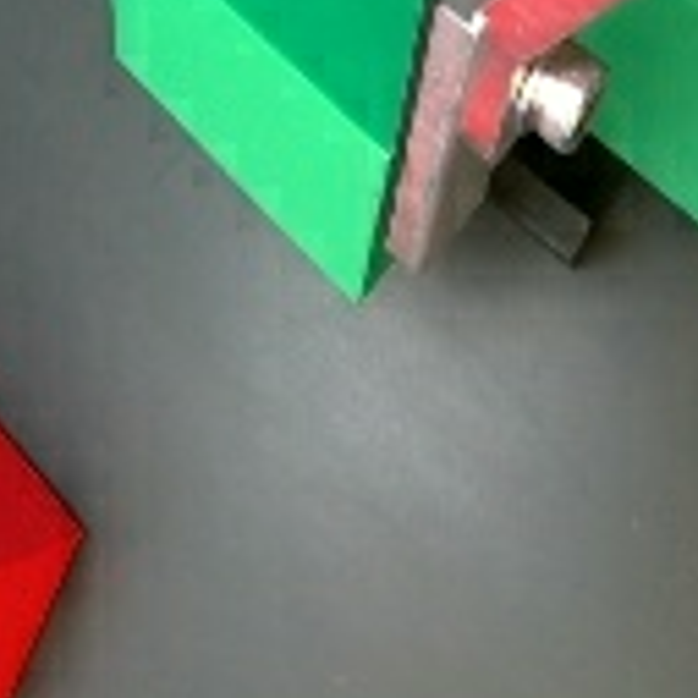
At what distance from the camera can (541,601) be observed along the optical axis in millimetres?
217

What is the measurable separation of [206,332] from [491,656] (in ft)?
0.31

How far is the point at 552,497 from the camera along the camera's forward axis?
21.5 centimetres

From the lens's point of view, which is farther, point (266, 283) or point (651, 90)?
point (266, 283)

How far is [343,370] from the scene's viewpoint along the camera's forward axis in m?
0.23

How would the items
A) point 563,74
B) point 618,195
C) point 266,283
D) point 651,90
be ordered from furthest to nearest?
1. point 266,283
2. point 618,195
3. point 651,90
4. point 563,74

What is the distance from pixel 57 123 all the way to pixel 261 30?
129 millimetres

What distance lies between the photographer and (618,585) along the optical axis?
212 millimetres

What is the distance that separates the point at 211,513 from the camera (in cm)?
23.7

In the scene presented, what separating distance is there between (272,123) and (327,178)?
0.01m

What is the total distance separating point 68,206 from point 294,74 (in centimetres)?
13.1

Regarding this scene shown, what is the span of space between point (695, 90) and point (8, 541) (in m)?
0.17

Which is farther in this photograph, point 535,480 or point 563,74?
point 535,480

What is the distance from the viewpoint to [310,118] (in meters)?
0.14

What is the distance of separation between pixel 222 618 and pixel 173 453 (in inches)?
1.41

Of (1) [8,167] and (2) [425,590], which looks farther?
(1) [8,167]

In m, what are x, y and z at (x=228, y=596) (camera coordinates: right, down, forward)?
(-0.033, 0.050, 0.236)

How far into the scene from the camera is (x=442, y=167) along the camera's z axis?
0.12m

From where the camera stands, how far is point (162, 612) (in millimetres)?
241

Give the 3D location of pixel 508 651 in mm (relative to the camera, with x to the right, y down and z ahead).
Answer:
(37, 53, 219)

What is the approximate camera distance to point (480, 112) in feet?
0.39

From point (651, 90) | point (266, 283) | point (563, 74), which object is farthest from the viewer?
point (266, 283)

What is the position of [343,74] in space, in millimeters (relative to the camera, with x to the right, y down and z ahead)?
(-1, -33, 138)
